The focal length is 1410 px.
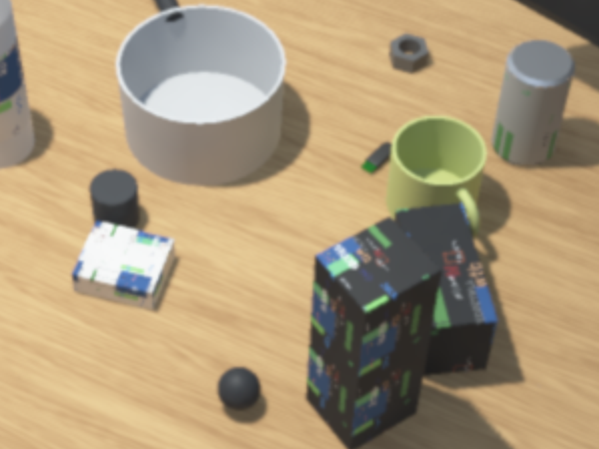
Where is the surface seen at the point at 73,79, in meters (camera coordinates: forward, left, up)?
(1.532, 0.247, 0.159)

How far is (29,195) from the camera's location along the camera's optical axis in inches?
56.00

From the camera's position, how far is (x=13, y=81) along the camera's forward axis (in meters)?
1.371

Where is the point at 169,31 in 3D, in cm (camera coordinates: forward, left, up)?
(148.2, 13.7, 20.4)

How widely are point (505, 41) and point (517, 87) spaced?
0.213 meters

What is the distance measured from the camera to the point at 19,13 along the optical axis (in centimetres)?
159.8

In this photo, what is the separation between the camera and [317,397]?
1248 mm

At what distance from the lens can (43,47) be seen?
5.127 ft

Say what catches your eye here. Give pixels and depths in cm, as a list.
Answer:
- pot (197, 81): 152.9 cm
- nut (411, 59): 153.6 cm
- mug (437, 161): 144.7 cm
- box (123, 265): 133.3 cm

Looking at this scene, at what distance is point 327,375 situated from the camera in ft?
3.951

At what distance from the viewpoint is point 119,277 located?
4.344 ft

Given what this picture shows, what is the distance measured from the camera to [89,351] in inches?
51.24
